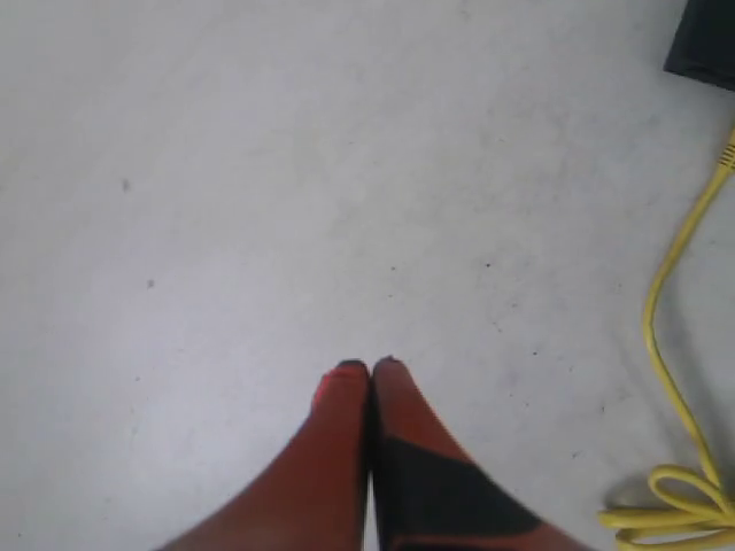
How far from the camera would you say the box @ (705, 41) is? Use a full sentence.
The distance from the camera to the box @ (705, 41) is 233 millimeters.
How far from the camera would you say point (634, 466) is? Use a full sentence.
The distance from the camera to point (634, 466) is 276 millimeters.
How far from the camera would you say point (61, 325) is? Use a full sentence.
The distance from the camera to point (61, 325) is 321 millimeters.
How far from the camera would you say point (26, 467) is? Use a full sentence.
The distance from the camera to point (26, 467) is 331 millimeters.
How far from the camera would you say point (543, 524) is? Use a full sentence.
The distance from the camera to point (543, 524) is 65 millimeters.
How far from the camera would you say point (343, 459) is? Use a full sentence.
The distance from the camera to point (343, 459) is 79 millimeters.
